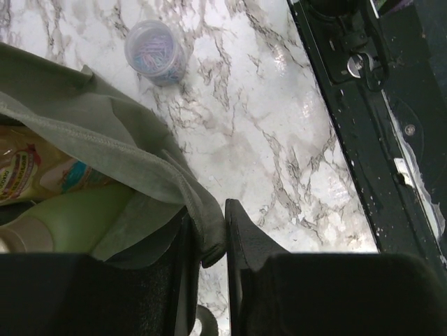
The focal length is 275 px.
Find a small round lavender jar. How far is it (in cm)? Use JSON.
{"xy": [155, 52], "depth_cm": 30.5}
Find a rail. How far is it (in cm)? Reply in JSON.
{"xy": [363, 105], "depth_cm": 32.9}
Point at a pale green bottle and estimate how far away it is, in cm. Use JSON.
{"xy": [77, 221], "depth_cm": 25.2}
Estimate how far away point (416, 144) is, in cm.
32.0
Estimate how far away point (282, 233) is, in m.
0.346
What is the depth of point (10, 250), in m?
0.191
